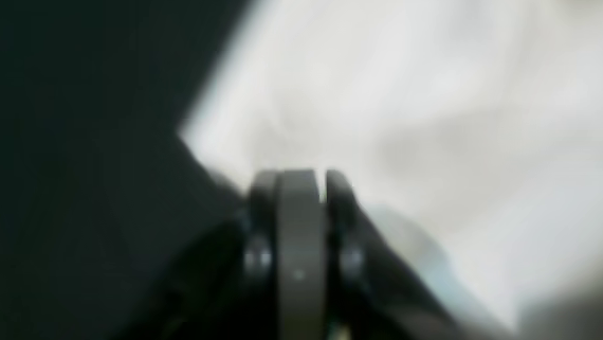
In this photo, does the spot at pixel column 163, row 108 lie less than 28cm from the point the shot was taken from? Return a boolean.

True

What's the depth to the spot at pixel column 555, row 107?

Approx. 13.8cm.

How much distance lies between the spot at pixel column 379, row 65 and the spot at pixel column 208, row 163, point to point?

Approx. 6.1cm.

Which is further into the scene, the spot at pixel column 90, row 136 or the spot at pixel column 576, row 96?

The spot at pixel column 90, row 136.

